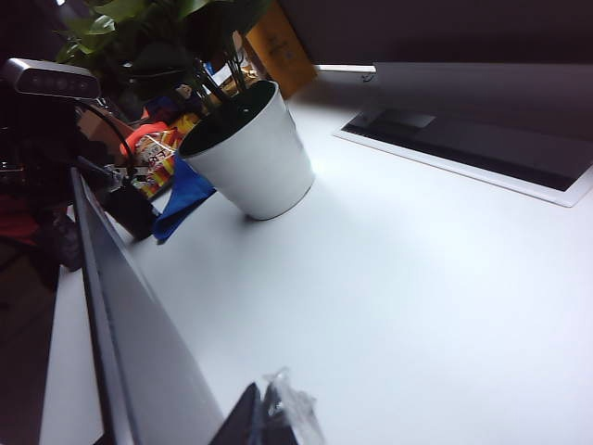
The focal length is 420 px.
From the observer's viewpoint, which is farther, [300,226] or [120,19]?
[300,226]

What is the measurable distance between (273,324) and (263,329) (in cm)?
1.2

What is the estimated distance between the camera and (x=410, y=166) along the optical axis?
499 millimetres

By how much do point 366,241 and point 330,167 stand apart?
0.610 ft

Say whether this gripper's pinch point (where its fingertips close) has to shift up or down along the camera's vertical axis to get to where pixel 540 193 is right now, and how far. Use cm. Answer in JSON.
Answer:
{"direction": "up", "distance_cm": 6.1}

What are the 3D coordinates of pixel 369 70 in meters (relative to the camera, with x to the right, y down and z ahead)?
(0.121, -0.270, 0.759)

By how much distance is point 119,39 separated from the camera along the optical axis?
0.388 metres

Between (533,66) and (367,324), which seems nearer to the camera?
(367,324)

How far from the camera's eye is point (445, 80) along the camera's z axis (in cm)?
53.0

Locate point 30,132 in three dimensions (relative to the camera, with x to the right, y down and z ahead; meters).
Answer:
(-0.261, -0.086, 0.407)

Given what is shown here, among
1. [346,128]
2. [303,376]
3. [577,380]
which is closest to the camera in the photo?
[577,380]

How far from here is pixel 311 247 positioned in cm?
48.3

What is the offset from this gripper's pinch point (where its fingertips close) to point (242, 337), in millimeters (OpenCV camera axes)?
(-53, 84, 341)

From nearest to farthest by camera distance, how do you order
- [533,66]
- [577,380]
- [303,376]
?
[577,380] → [303,376] → [533,66]

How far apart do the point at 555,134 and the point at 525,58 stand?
0.111 meters

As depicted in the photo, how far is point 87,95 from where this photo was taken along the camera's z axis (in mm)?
391

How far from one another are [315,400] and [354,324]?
2.86 inches

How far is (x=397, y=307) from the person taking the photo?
36.0 centimetres

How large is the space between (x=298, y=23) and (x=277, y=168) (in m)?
0.449

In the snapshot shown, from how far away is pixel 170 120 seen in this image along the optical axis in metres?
1.037

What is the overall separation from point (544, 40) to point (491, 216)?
20.2cm

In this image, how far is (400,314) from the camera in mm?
353

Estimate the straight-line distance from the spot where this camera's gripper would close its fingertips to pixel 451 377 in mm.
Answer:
238

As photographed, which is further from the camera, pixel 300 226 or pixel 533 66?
pixel 300 226

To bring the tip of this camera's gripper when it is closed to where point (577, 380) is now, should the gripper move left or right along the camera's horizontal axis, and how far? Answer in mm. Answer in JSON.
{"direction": "right", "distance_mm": 174}

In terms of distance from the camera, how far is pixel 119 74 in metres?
0.409

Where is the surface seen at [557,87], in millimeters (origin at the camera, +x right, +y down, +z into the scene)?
(244, -128, 404)
